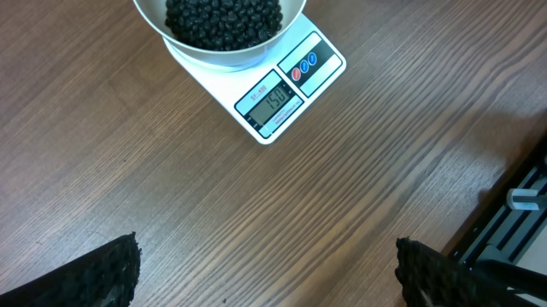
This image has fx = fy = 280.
| fingers to the white bowl near 240,58 forward along the approach axis | 21 cm |
| distance, fingertips to the white scale near 267,93 | 26 cm |
| the white bowl near 240,58 side relative to gripper (left/right) | Left |
